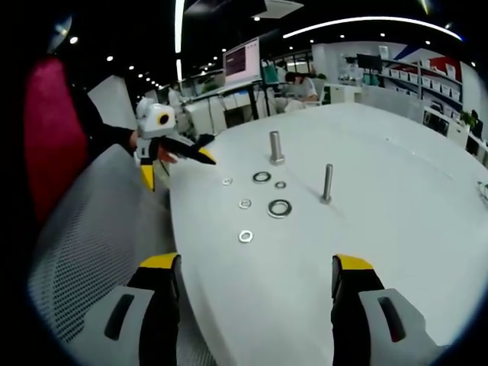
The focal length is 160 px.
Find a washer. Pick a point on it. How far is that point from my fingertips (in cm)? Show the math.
Where the fingertips would meet: pixel (254, 260), depth ≈ 12.5 cm
Washer: pixel (275, 202), depth ≈ 24.5 cm
Ahead = object depth - fingertip depth = 24.5 - 12.5 = 12.0 cm
Right of the fingertips ≈ 3.5 cm
Down from the fingertips ≈ -3.7 cm
Total distance = √(ahead² + right² + down²) = √(12.0² + 3.5² + (-3.7)²) = 13.0 cm
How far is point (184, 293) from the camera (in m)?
0.15
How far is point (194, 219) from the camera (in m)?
0.24
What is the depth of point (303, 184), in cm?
26.7
